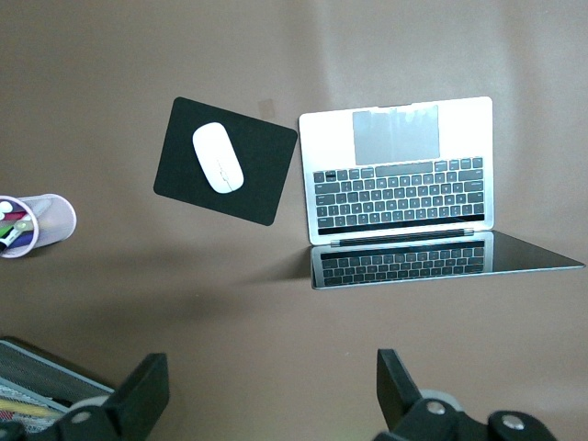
Input: What is the distance between the camera and the spot at (202, 301) (mm)?
Output: approx. 613 mm
Input: dist the spot at (202, 301) to the spot at (369, 163) (mm)?
Output: approx. 364 mm
Input: Next, the distance between the spot at (358, 301) and the spot at (478, 220). Answer in mm.
Output: approx. 237 mm
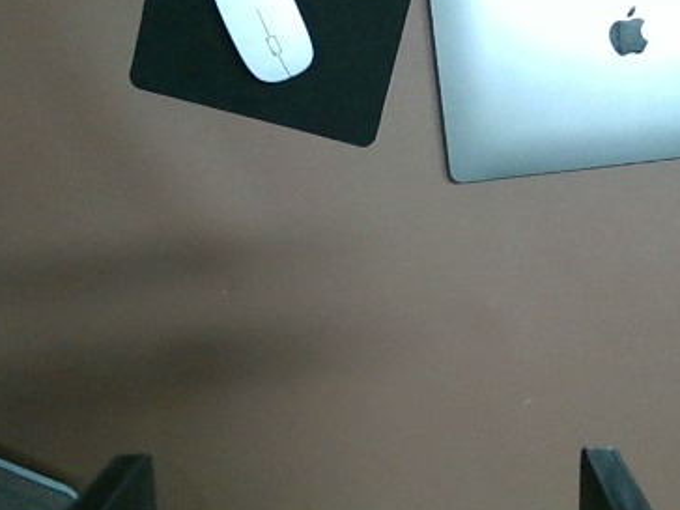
Input: What is the distance between the camera and the spot at (202, 47) (mm)?
Output: approx. 588 mm
Input: dist the spot at (639, 352) to the spot at (202, 47) (mm)?
Output: approx. 448 mm
Input: Next, the distance between the spot at (393, 159) and the spot at (45, 488). Answer in mm.
Output: approx. 406 mm
